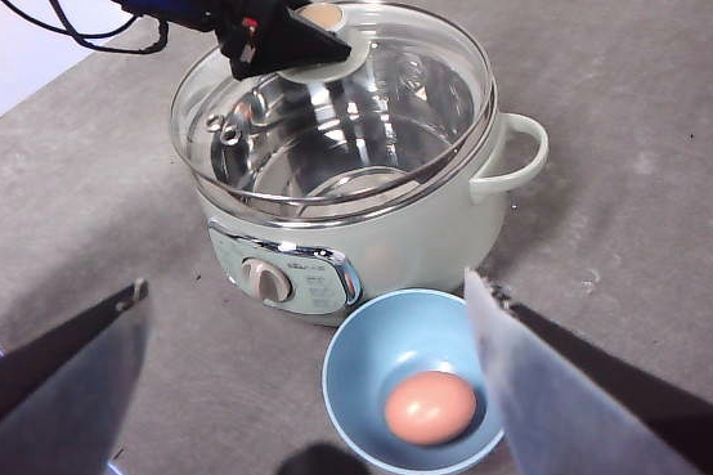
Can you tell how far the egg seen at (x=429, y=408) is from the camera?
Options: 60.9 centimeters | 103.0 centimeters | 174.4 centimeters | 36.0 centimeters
36.0 centimeters
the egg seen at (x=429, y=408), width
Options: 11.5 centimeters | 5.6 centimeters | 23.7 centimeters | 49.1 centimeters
5.6 centimeters
